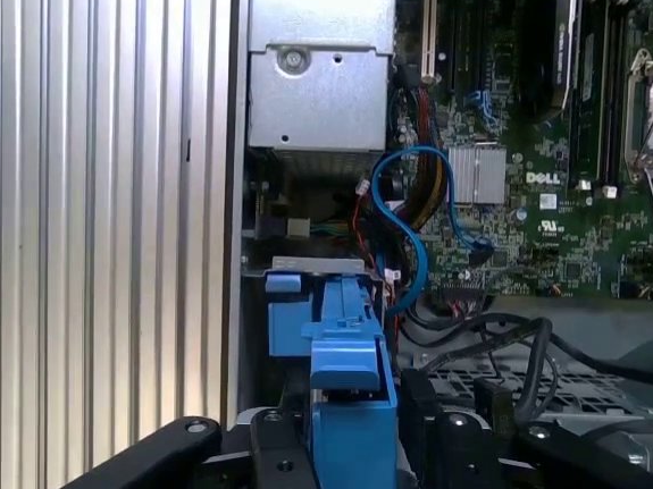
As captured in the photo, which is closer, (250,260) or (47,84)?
(250,260)

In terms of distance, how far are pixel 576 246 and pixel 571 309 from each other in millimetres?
52

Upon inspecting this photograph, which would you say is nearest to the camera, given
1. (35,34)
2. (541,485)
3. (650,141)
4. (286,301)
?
(541,485)

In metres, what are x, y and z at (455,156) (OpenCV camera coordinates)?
(0.098, -0.067, 0.341)

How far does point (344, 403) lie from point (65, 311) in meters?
0.343

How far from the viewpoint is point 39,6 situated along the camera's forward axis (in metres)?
0.369

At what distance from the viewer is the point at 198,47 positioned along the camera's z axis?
0.372 meters

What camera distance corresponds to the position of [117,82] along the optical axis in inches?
14.63

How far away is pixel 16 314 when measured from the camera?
0.378m

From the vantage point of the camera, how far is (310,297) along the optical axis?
0.220 meters

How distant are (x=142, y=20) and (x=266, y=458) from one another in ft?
1.278

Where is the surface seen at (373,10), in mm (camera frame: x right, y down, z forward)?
(21, -105, 202)

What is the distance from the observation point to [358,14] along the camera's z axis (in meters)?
0.202

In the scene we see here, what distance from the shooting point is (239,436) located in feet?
0.358

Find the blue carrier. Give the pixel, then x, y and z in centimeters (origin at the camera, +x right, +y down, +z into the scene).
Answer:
(351, 426), at (0.6, 4.7, 11.6)

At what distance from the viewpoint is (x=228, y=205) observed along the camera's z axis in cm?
20.3

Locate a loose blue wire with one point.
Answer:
(420, 258)

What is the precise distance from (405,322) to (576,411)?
12.9 cm

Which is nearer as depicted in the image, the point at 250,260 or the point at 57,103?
the point at 250,260
